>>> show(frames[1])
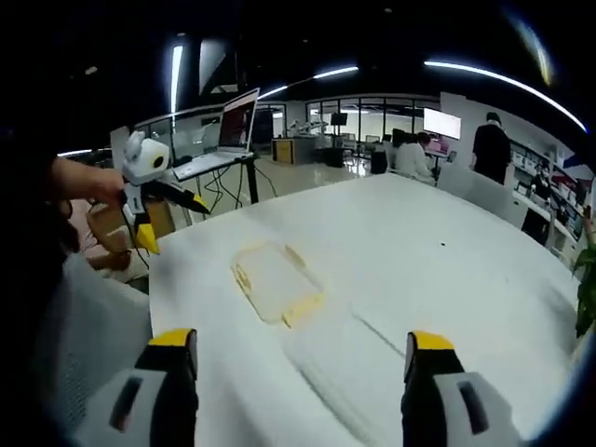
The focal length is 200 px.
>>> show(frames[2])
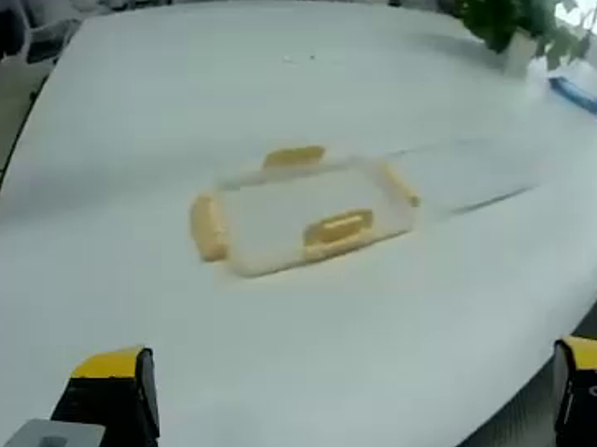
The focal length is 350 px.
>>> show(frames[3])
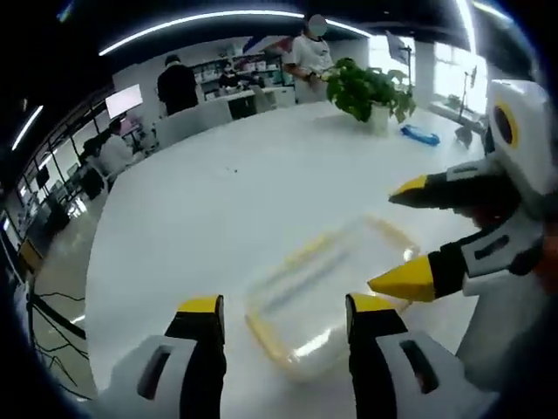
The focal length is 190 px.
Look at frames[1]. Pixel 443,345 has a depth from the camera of seven centimetres.
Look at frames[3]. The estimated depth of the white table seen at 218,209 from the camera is thirty-six centimetres.
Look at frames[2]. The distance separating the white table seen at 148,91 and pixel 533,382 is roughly fifty-seven centimetres.
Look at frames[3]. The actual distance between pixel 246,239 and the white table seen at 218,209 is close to eleven centimetres.
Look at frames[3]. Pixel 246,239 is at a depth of thirty centimetres.
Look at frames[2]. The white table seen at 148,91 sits forty-five centimetres from the camera.
